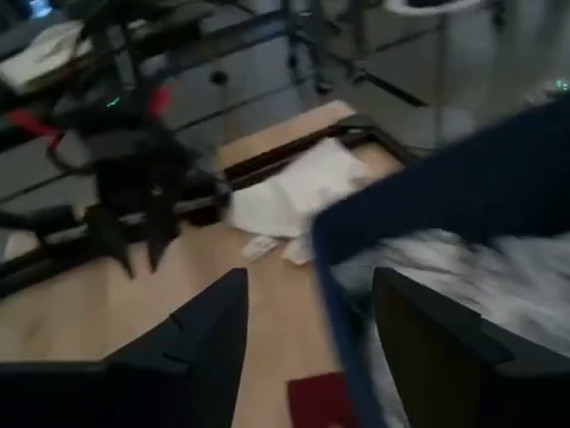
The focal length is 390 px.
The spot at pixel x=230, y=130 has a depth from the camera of 2.40m.
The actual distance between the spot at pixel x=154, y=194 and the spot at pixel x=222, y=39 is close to 2.68m.
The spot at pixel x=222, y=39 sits 2.75m from the camera.
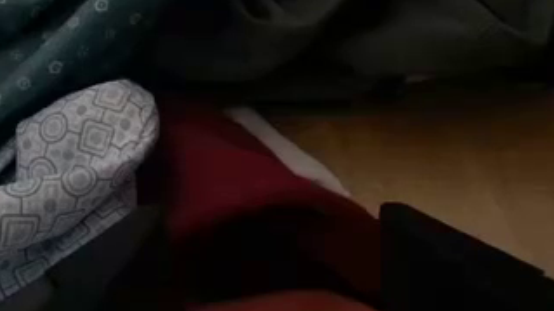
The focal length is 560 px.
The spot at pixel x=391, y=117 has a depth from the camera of 0.22m.
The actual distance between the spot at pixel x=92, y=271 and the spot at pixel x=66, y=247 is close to 0.04m.
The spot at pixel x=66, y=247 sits 0.11m from the camera.
